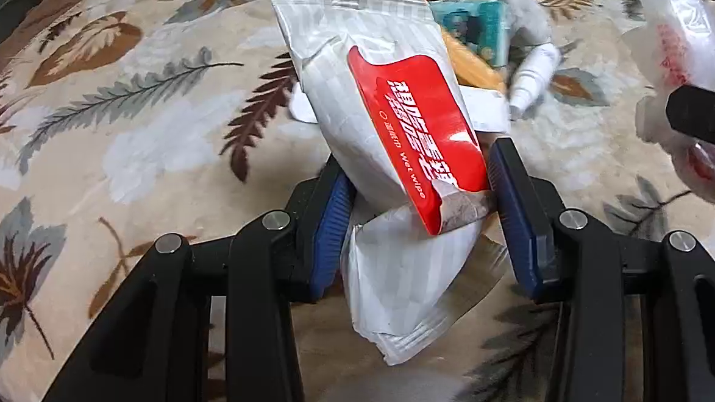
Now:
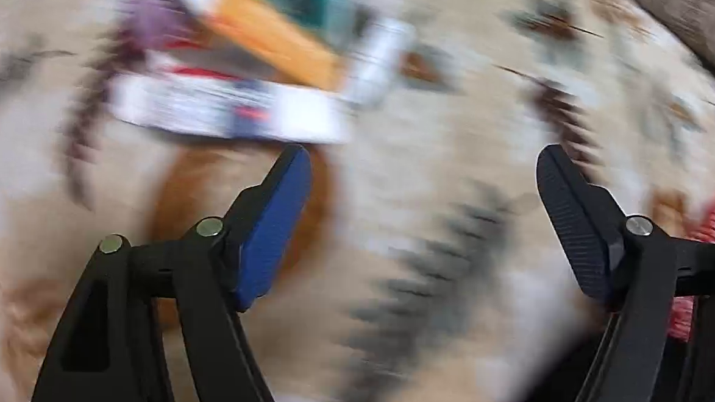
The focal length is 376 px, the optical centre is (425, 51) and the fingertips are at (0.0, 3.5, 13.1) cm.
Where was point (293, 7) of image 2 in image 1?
[455, 31]
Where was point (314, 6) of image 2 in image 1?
[475, 28]
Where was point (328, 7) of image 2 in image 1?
[488, 27]
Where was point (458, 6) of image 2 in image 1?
[600, 38]
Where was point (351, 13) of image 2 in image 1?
[507, 36]
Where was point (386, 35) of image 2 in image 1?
[541, 55]
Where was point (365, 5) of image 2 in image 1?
[521, 29]
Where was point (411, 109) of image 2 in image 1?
[568, 118]
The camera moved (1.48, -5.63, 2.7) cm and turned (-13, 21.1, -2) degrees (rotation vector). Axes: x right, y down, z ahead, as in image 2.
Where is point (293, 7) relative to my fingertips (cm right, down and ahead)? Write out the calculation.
Match in image 1: (455, 31)
Lens distortion: small
With the camera's turn undone = (455, 31) rotated by (13, -21.1, 2) degrees = (313, -62)
Disparity in y = -62 − 7 = -69 px
Pixels from centre = -62 − 51 = -113 px
Depth = (focal length × move down − pixels from centre × move ahead) ÷ disparity = (376 × (-5.63) − (-113) × 2.7) ÷ (-69) = (-2116.88 − (-305.1)) ÷ (-69) = -1811.78 ÷ (-69) = 26.3 cm
Right of the camera ≈ -9.8 cm
Down from the camera ≈ -3.3 cm
Offset = (right, down, depth) − fingertips = (-9.8, -3.3, 26.3) − (0.0, 3.5, 13.1) = (-9.8, -6.8, 13.2) cm
If I closed now, would that point be between the fingertips? no
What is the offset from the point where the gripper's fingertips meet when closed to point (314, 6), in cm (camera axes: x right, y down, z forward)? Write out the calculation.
Match in image 1: (475, 28)
Lens distortion: small
With the camera's turn undone = (475, 28) rotated by (13, -21.1, 2) degrees = (336, -63)
Disparity in y = -63 − 6 = -69 px
Pixels from centre = -63 − 51 = -114 px
Depth = (focal length × move down − pixels from centre × move ahead) ÷ disparity = (376 × (-5.63) − (-114) × 2.7) ÷ (-69) = (-2116.88 − (-307.8)) ÷ (-69) = -1809.08 ÷ (-69) = 26.2 cm
Right of the camera ≈ -8.0 cm
Down from the camera ≈ -3.3 cm
Offset = (right, down, depth) − fingertips = (-8.0, -3.3, 26.2) − (0.0, 3.5, 13.1) = (-8.0, -6.8, 13.1) cm
If I closed now, would that point be between the fingertips? no
